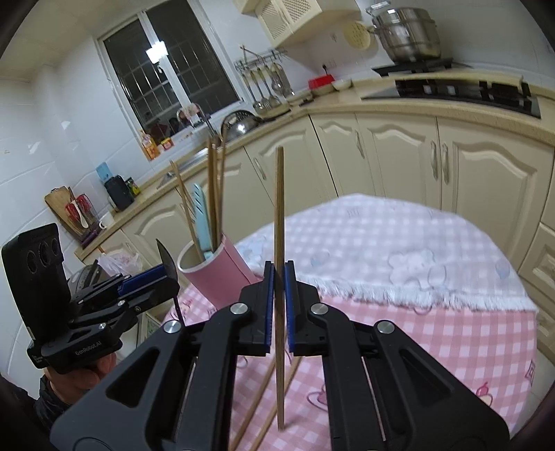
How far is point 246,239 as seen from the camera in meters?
0.447

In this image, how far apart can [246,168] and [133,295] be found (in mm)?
1073

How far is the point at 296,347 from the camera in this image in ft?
0.217

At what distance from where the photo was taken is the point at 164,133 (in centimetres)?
145.8

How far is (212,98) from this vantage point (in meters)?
1.502

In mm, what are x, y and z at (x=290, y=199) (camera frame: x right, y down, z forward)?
(67, -87, 1327)

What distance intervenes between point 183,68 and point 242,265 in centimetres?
175.9

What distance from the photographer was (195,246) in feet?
0.982

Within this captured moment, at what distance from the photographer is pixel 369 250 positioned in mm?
287

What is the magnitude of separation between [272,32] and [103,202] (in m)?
1.851

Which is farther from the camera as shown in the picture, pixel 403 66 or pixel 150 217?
pixel 150 217

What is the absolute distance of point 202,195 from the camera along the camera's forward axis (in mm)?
284

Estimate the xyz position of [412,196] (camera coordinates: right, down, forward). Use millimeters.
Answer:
(557, -72, 771)

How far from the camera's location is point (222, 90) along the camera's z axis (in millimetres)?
1505

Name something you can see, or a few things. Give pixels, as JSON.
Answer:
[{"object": "dark glass window", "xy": [163, 81]}]

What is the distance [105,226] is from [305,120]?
1.372 m

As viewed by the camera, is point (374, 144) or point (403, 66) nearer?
point (403, 66)

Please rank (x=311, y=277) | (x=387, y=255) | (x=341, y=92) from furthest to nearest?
(x=341, y=92) > (x=311, y=277) > (x=387, y=255)
